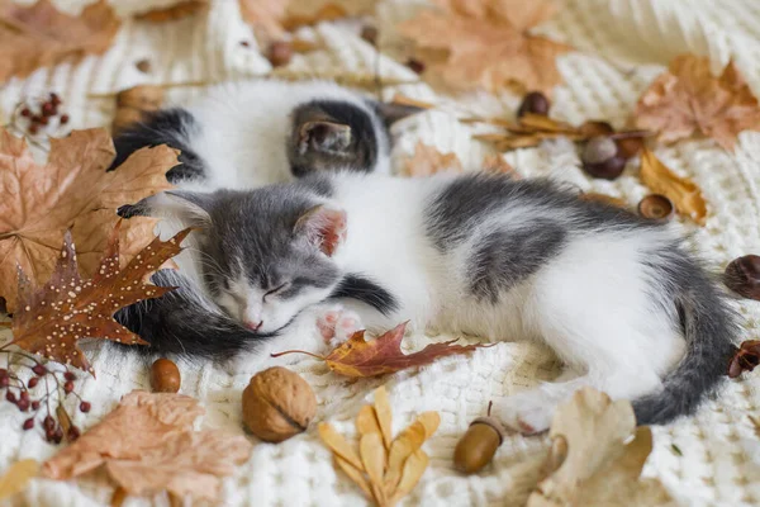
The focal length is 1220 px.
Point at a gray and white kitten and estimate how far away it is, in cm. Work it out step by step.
Position in the image: (475, 279)
Opposite edges: (175, 211), (734, 332)
Apparent size = sqrt((734 - 175)**2 + (332 - 211)**2) = 572 px
Real size ~ 31.3 cm
Depth = focal length * real size / apparent size = 1220 * 31.3 / 572 = 66.8 cm
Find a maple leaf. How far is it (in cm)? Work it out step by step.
Position in the image: (383, 355)
Opposite edges: (271, 355), (487, 345)
Apparent size = sqrt((487 - 271)**2 + (355 - 345)**2) = 216 px
Real size ~ 11.1 cm
Depth = focal length * real size / apparent size = 1220 * 11.1 / 216 = 62.7 cm
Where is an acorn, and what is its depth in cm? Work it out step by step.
Position in the image: (478, 444)
Opposite edges: (460, 470), (494, 418)
Apparent size = sqrt((494 - 460)**2 + (470 - 418)**2) = 62 px
Real size ~ 2.9 cm
Depth = focal length * real size / apparent size = 1220 * 2.9 / 62 = 57.1 cm
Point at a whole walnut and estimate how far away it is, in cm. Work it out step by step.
Position in the image: (278, 404)
Opposite edges: (253, 434), (300, 377)
Apparent size = sqrt((300 - 253)**2 + (434 - 377)**2) = 74 px
Real size ~ 3.6 cm
Depth = focal length * real size / apparent size = 1220 * 3.6 / 74 = 59.4 cm
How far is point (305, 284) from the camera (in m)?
0.68
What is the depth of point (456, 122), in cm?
87.8
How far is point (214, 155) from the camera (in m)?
0.81
